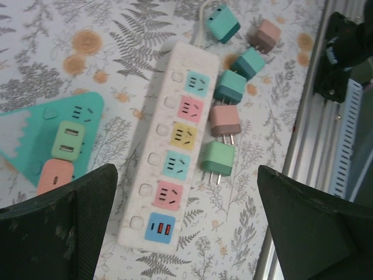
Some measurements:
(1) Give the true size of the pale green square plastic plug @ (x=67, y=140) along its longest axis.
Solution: 4.0 centimeters
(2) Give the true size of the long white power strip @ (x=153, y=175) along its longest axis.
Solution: 29.5 centimeters
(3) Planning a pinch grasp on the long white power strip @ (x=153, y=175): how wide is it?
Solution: 7.6 centimeters
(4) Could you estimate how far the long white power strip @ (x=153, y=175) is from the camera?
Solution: 30.2 centimeters
